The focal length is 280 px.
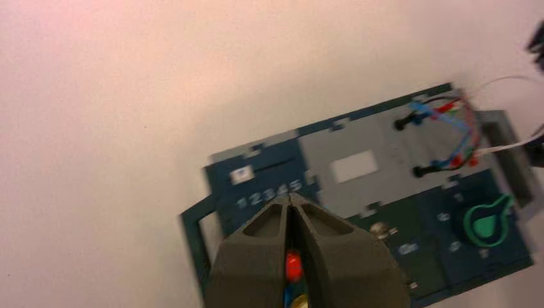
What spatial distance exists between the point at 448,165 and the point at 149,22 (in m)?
0.454

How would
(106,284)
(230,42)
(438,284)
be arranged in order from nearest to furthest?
(438,284)
(106,284)
(230,42)

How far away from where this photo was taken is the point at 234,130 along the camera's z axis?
39.5cm

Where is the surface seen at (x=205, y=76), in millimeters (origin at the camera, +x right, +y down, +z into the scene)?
(-97, -118, 409)

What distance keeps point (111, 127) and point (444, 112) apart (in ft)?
1.413

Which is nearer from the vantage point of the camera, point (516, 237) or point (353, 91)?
point (516, 237)

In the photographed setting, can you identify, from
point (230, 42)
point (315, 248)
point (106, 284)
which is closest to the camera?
point (315, 248)

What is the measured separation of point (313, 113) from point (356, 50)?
0.124 metres

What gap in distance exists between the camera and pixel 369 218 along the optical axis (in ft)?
0.963

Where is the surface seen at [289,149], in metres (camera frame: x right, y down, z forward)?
(0.020, -0.007, 0.305)

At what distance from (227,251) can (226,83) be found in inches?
14.12

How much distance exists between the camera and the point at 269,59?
41.7 centimetres

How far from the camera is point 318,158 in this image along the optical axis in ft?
0.998

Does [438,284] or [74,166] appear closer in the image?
[438,284]

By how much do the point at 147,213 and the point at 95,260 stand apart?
0.087 m

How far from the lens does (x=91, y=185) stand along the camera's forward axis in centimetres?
37.4

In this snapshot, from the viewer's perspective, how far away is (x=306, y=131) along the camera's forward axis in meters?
0.311

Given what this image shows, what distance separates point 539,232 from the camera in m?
0.383

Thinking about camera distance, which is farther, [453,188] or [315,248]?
[453,188]

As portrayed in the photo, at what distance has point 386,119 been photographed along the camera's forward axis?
31.6cm

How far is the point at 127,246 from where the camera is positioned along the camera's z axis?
36.2cm

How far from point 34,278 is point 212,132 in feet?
0.958

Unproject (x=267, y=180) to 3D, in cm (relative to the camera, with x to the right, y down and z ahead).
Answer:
(-0.4, 2.6, 29.8)
